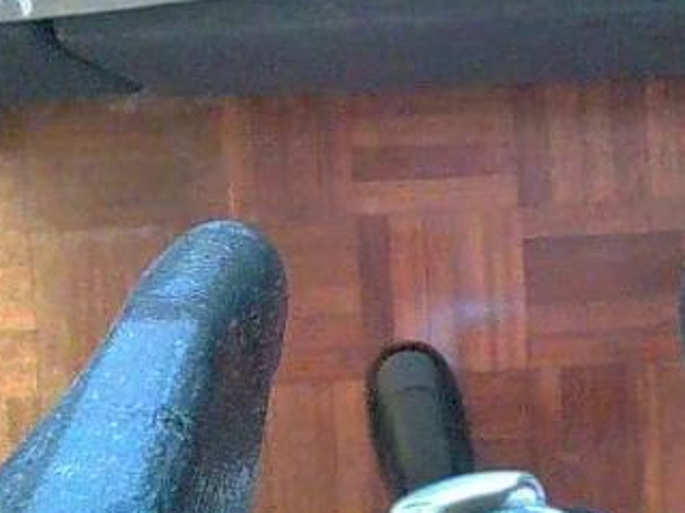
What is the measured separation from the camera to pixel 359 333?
0.711 m

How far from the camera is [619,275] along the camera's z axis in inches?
27.28

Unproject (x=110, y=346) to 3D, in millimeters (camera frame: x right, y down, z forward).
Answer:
(-19, 7, 73)

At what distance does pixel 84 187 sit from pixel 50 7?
0.321 m

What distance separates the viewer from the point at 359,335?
711 mm

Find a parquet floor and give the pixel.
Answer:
(587, 194)

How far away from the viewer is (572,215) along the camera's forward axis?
27.37 inches

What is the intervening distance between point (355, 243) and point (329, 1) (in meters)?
0.316

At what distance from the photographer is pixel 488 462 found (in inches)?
27.77

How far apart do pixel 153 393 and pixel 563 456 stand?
0.677 metres

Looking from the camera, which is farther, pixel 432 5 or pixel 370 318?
pixel 370 318

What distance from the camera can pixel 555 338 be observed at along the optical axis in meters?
0.698

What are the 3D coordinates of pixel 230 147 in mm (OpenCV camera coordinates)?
(-90, -89, 708)

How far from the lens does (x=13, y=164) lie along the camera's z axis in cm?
72.1

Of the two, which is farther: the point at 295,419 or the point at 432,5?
the point at 295,419

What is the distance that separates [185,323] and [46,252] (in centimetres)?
68.5

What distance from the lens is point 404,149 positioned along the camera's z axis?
2.302ft
